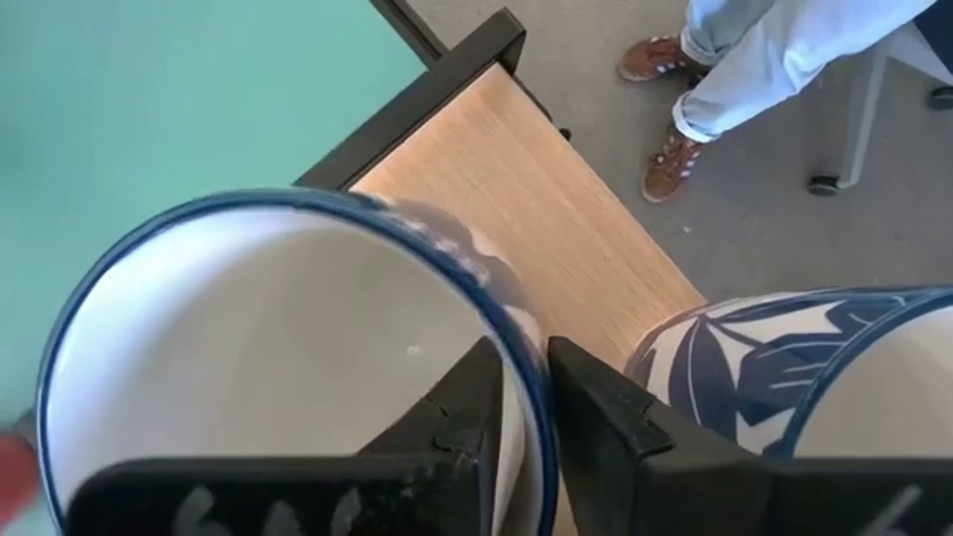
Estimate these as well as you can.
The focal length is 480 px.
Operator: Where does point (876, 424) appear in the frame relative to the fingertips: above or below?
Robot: below
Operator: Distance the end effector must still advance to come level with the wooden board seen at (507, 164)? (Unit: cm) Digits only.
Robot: 9.1
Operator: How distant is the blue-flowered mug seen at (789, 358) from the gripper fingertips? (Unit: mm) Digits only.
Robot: 52
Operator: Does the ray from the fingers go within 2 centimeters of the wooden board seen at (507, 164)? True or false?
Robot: false
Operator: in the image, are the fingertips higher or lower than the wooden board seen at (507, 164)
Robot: lower
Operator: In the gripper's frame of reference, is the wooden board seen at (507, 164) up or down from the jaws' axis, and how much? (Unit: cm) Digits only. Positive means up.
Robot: 3.1
